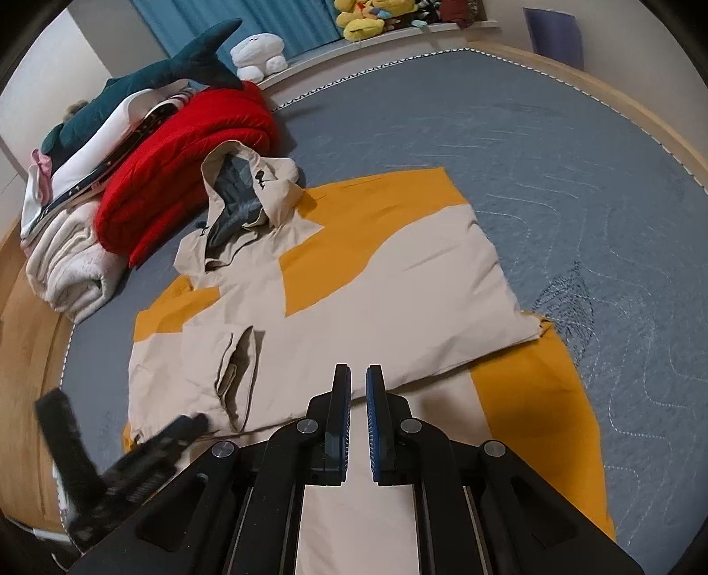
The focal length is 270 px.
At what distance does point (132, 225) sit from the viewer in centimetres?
53.2

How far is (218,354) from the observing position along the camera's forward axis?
0.252m

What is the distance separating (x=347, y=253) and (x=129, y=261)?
72.9 cm

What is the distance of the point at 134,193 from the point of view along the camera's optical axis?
467 millimetres

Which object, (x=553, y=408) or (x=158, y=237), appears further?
(x=158, y=237)

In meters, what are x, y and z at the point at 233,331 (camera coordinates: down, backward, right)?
(0.044, -0.262, -0.125)

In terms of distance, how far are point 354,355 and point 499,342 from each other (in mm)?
124

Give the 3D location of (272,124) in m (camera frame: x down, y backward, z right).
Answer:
(-0.379, -0.536, -0.186)

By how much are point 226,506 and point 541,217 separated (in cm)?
36.1

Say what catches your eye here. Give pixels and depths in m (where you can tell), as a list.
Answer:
- white plush [258,53]
- blue-grey bed cover [554,185]: 0.281 m
- teal shark plush [138,80]
- folded red garment [184,161]: 0.469 m
- blue curtain [247,19]
- rolled cream blanket [72,264]

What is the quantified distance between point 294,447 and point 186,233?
0.682 metres

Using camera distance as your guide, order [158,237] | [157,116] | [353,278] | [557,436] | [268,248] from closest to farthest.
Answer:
[557,436] < [353,278] < [268,248] < [157,116] < [158,237]

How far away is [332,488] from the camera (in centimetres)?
18.6

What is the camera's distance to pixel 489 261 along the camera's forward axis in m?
0.239

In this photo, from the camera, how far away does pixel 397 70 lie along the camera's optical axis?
0.735 meters

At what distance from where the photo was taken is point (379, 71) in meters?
0.790

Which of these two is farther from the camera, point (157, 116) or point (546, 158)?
point (157, 116)

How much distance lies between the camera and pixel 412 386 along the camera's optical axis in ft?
0.705
